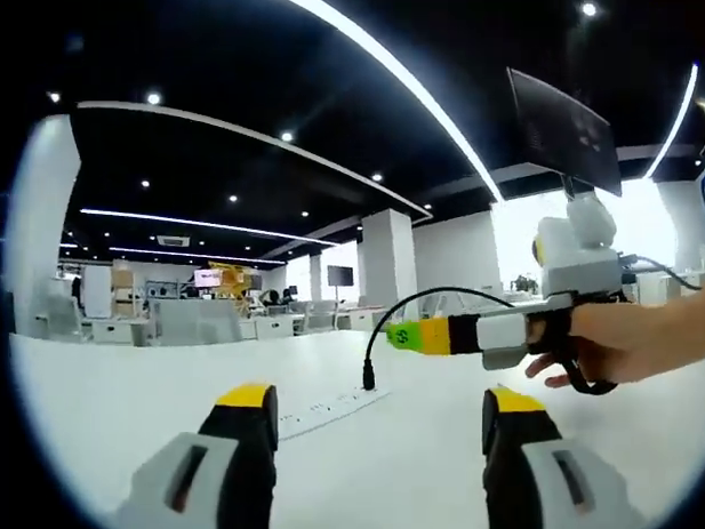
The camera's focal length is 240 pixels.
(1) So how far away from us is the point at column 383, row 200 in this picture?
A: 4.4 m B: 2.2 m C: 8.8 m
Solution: A
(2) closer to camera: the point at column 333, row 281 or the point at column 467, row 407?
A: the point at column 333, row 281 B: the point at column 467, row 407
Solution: B
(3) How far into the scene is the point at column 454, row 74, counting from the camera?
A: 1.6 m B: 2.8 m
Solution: A
